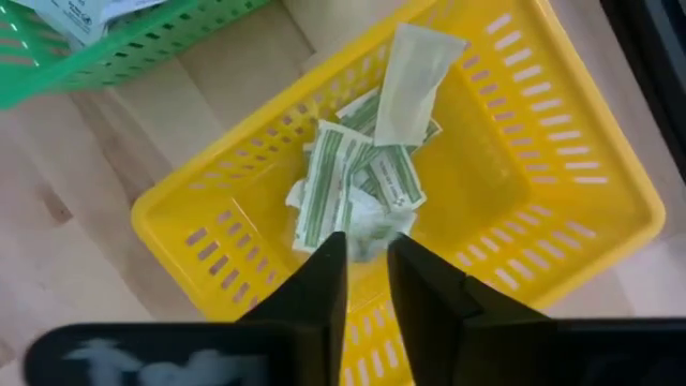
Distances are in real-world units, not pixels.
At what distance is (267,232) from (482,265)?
0.10 meters

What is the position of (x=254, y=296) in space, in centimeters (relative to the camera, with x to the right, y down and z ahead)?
(-3.6, 4.3, 14.4)

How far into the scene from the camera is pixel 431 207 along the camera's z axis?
0.17 m

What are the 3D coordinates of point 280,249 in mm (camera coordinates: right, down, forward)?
(-31, 28, 174)

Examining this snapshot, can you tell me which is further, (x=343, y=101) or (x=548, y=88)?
(x=343, y=101)

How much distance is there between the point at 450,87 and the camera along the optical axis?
0.16 meters

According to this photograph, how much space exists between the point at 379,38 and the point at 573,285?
10.9 cm

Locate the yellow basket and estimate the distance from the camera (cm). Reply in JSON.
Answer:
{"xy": [558, 204], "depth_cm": 15.4}

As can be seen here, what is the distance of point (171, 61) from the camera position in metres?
0.16

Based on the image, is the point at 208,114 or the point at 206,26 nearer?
the point at 206,26

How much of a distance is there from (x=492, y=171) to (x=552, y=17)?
0.08 meters

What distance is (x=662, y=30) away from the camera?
14.8 centimetres

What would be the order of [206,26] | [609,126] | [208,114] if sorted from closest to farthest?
[609,126], [206,26], [208,114]

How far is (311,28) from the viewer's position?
16.2cm

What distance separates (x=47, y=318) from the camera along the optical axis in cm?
17.8

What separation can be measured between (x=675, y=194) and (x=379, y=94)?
165 millimetres

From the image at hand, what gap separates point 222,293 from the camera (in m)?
0.13

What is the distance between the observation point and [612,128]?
115 millimetres
